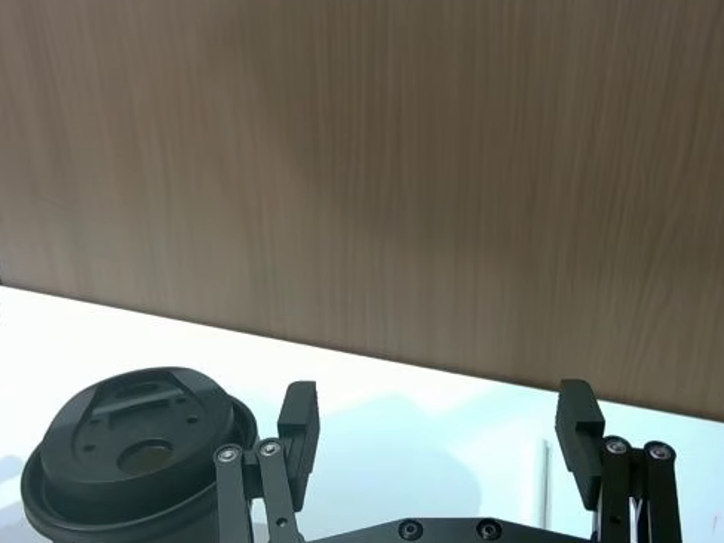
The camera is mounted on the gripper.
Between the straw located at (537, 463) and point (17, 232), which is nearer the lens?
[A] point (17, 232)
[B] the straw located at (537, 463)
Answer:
B
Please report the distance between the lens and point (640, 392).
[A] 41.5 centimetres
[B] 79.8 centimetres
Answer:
A
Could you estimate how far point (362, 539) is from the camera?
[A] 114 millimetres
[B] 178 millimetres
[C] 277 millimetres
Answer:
A
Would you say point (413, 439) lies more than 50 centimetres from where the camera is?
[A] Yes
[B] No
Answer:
B
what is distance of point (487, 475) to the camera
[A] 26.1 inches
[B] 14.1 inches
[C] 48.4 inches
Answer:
B
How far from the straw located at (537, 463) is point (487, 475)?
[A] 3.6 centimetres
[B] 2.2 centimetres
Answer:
A
